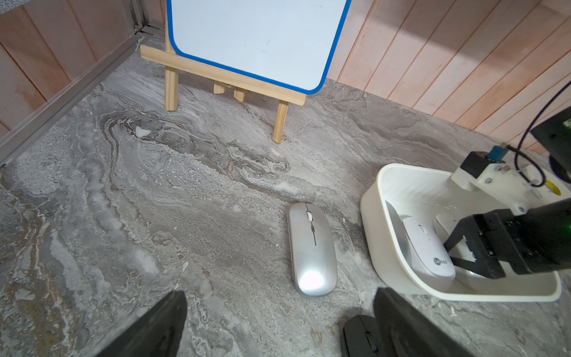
Q: How broad is the outer silver mouse at pixel (314,259)? A rough figure will do.
A: 2 inches, roughly.
